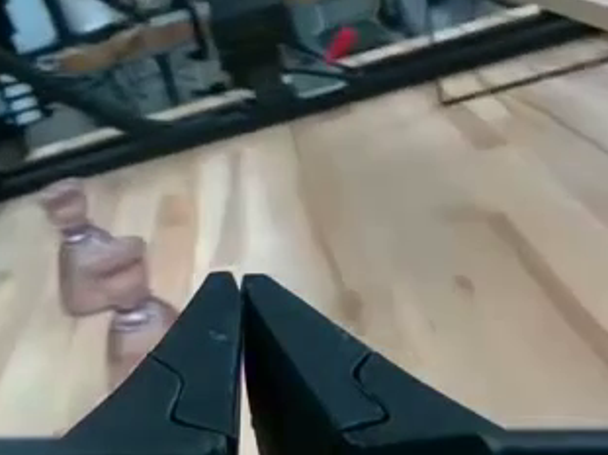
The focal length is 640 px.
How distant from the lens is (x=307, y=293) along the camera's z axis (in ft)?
1.396

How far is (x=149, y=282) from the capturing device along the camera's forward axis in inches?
18.96

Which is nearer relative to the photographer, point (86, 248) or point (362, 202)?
point (86, 248)

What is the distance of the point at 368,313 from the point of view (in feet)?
1.293

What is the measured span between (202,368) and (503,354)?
297 mm

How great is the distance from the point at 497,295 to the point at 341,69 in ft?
1.394

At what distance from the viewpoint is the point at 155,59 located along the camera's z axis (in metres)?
1.690

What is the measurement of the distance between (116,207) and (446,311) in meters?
0.370

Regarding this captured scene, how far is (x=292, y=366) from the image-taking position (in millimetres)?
76

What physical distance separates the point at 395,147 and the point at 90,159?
0.356m

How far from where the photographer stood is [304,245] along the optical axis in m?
0.478

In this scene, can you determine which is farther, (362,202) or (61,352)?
(362,202)

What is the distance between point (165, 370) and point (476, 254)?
373 millimetres

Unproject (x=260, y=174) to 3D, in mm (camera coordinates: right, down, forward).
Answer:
(-43, -51, 610)

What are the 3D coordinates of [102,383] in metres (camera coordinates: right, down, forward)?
(-0.125, 0.098, 0.386)

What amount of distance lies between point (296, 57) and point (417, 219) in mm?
334

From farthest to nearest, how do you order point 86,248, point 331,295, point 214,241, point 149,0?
point 149,0 → point 214,241 → point 86,248 → point 331,295

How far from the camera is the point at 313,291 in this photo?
426 millimetres

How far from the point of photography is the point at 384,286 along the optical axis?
1.360 feet

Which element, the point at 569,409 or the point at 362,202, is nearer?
the point at 569,409

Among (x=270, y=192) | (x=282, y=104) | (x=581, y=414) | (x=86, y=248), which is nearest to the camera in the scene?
(x=581, y=414)

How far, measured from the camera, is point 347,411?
2.58 inches

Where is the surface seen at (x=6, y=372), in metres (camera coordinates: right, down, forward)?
(-0.204, 0.101, 0.416)
